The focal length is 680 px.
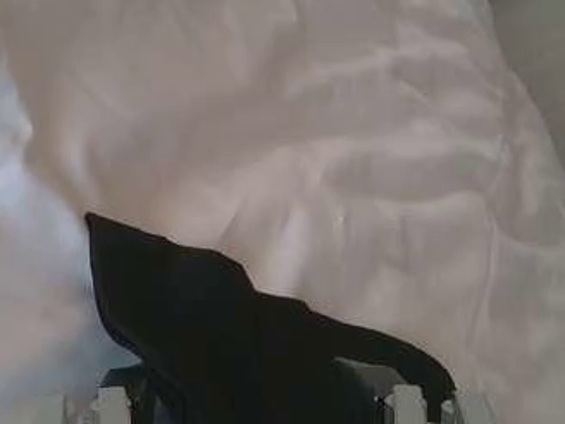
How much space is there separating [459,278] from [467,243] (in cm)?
5.7

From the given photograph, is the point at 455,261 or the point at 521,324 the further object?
the point at 521,324

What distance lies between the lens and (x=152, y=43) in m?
0.29

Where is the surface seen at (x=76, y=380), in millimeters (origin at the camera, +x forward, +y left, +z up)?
(190, 60, -49)

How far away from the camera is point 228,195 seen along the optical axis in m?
0.30

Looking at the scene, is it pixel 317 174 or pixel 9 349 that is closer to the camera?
pixel 9 349

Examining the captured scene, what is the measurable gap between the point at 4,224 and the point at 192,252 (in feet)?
0.24

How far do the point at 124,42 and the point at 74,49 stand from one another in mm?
36

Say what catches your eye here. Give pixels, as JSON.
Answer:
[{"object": "rumpled black sleeve", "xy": [207, 323]}]

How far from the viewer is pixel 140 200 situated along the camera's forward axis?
0.25m

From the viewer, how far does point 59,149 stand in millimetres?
217

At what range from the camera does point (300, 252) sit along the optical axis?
32.0 centimetres

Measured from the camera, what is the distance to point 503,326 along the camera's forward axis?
570mm

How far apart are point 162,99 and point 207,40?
65mm

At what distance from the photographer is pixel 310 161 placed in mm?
387

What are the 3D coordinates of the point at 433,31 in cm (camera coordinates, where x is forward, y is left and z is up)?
(84.4, -17.9, 21.6)

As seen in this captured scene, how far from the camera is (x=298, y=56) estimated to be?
0.44m

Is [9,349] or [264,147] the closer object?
[9,349]
